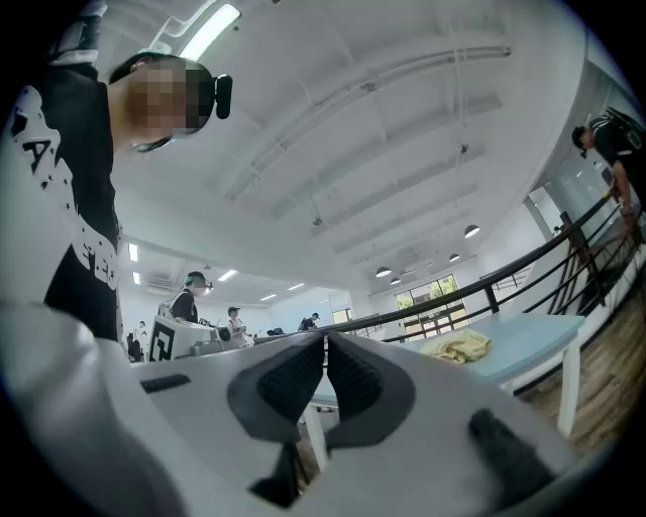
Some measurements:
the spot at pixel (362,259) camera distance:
646.3 centimeters
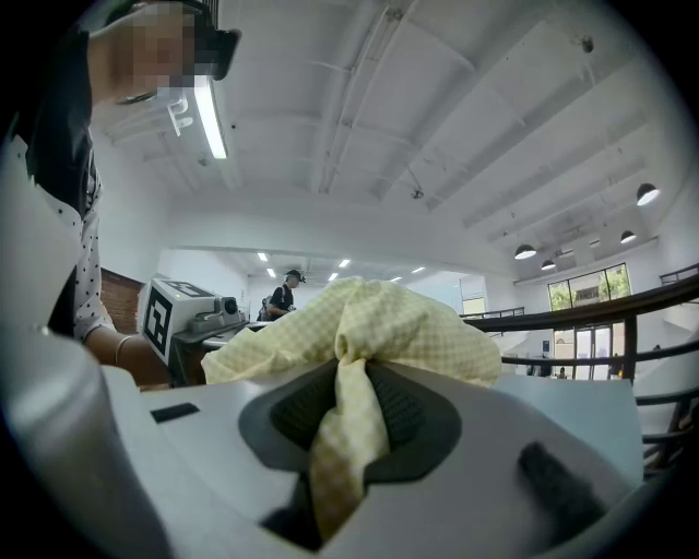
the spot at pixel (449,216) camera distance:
410.1 centimeters
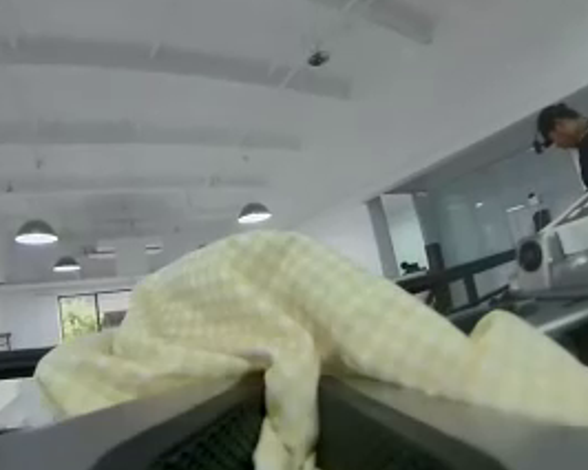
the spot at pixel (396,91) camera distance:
409.1 centimeters
